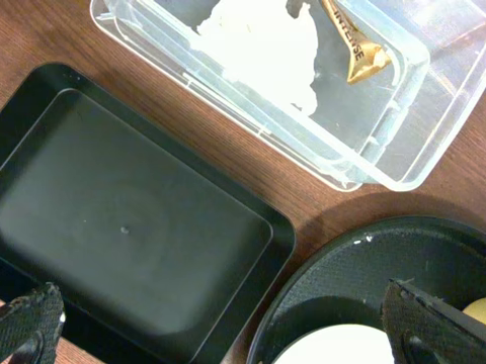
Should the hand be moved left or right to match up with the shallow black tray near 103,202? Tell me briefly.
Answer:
The shallow black tray near 103,202? left.
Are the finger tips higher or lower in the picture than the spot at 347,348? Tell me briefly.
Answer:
In the picture, the finger tips appear higher than the spot at 347,348.
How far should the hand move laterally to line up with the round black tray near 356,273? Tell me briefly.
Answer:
138 mm right or so.
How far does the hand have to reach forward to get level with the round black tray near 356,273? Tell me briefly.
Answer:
198 mm in the pointing direction.
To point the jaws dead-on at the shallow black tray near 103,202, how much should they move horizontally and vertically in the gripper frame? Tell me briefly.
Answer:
Move the gripper 115 mm left and 81 mm down.
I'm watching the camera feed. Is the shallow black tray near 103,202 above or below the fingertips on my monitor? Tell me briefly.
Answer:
In the picture, the shallow black tray near 103,202 is above the fingertips.
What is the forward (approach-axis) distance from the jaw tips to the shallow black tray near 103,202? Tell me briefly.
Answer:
It's 199 mm.
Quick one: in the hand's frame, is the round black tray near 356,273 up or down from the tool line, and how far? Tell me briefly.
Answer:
It's 166 mm down.
